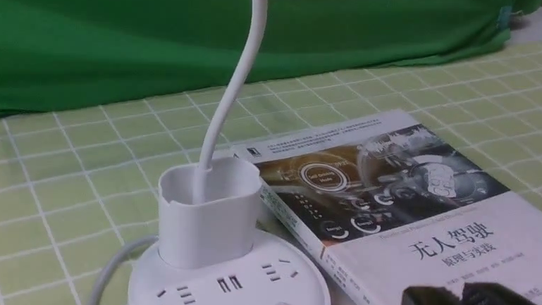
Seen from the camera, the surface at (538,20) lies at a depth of 1.005 m.
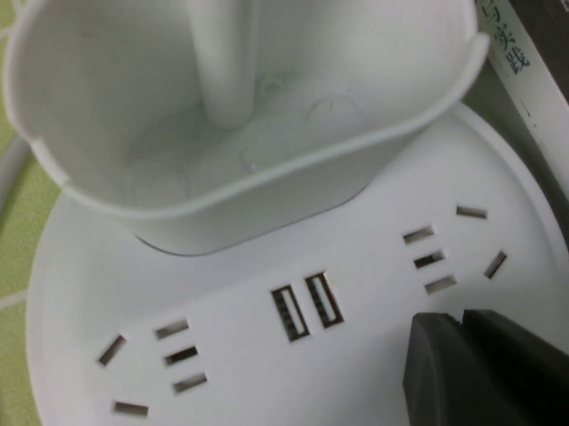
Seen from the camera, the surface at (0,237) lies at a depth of 0.150 m.
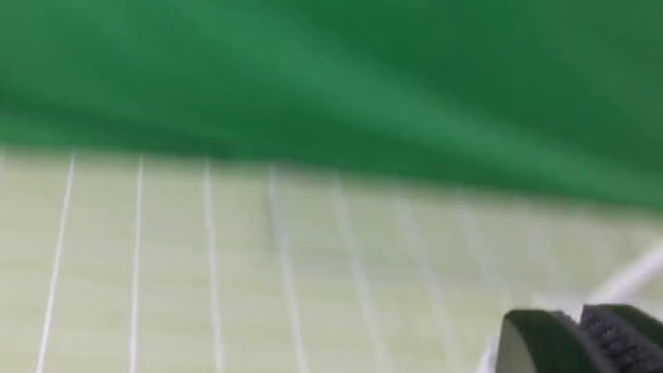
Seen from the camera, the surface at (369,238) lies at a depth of 0.587 m.
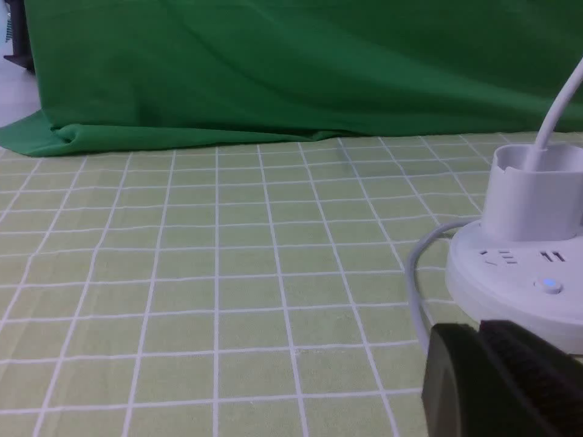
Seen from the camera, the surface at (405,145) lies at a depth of 0.634 m.
